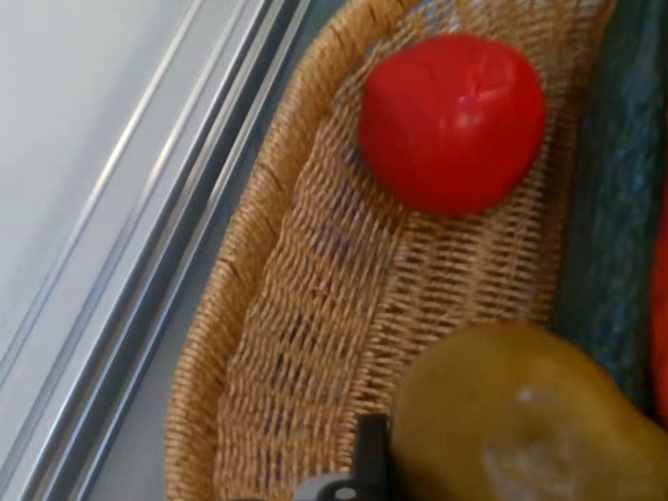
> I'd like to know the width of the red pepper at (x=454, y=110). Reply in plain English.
It's about 0.078 meters across.
